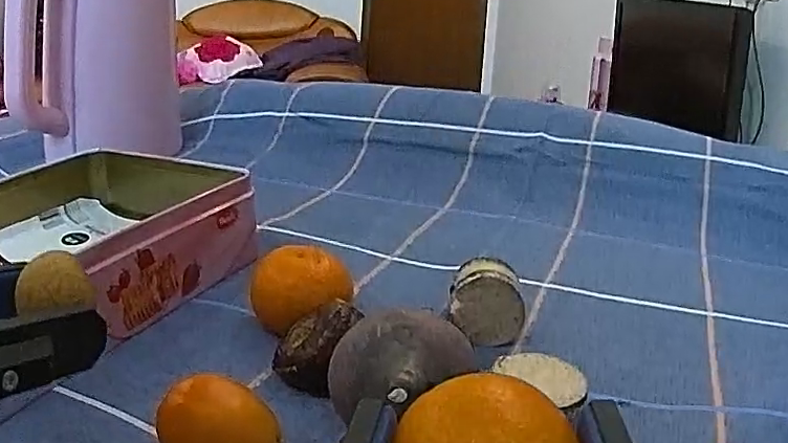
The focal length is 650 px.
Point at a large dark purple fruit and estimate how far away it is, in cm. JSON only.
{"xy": [395, 354], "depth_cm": 19.2}
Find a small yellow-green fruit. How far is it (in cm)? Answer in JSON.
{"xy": [51, 283], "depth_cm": 14.6}
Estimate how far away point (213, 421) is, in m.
0.18
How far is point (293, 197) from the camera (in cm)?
43.9
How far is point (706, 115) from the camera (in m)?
1.67
